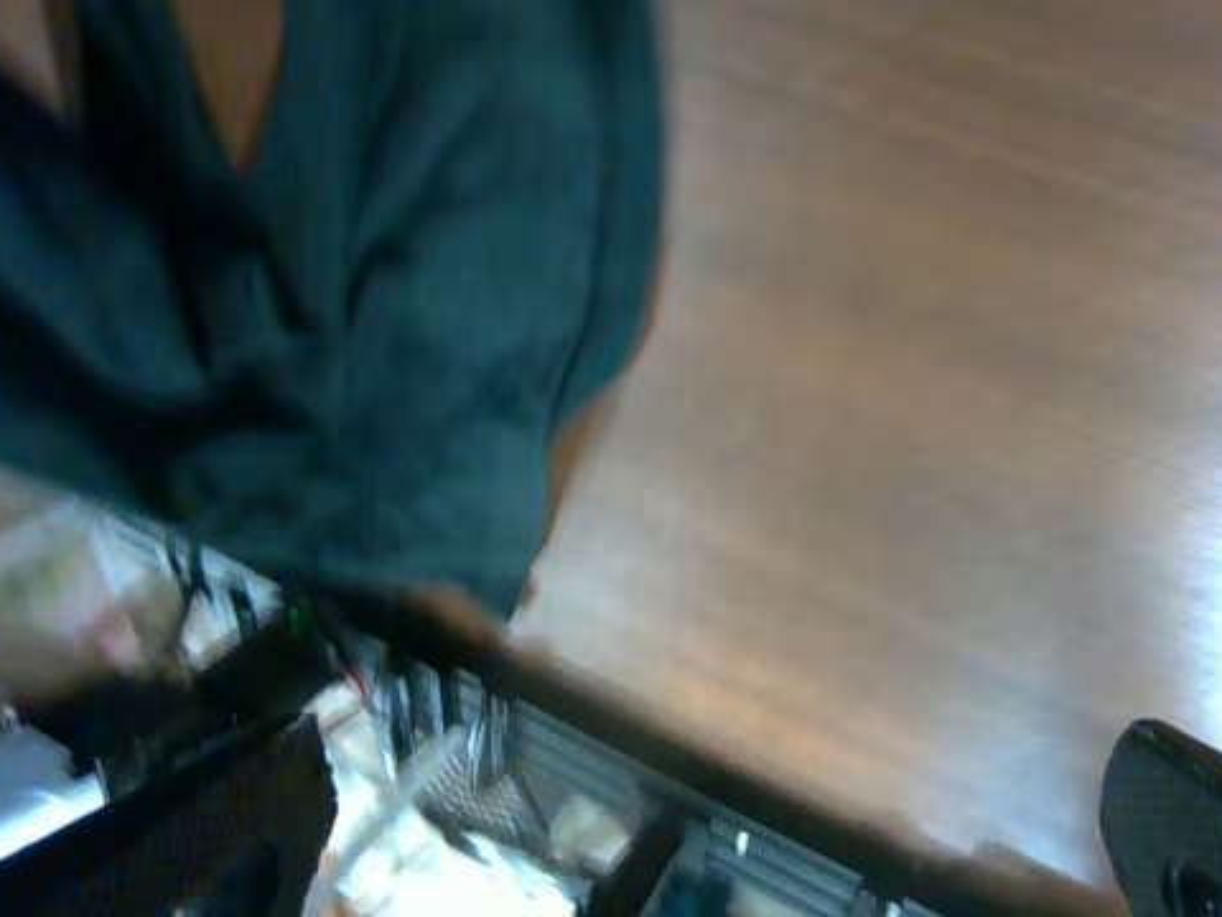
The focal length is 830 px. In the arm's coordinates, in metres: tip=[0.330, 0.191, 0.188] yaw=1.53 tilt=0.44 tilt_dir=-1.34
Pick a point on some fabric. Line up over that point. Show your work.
Fabric: at (281, 352)
Going straight down, the gripper lands at: (995, 264)
Error right in the image ≈ -0.316 m
Error up in the image ≈ -0.084 m
Image right, in the arm's axes = (cos(yaw), sin(yaw)) = (cos(1.53), sin(1.53)) = (0.041, 0.999)
Image up, in the arm's axes = (-sin(yaw), cos(yaw)) = (-0.999, 0.041)
Move = error right × image right + error up × image up = -0.316 × (0.041, 0.999) + (-0.084) × (-0.999, 0.041) = (0.071, -0.319) m
Target = tip + move = (0.330, 0.191) + (0.071, -0.319) = (0.401, -0.128) m
Distance to move = √(0.071² + (-0.319)²) = 0.327 m
Lined up before the move (within 0.02 m)? 0.327 ≥ 0.02, so no
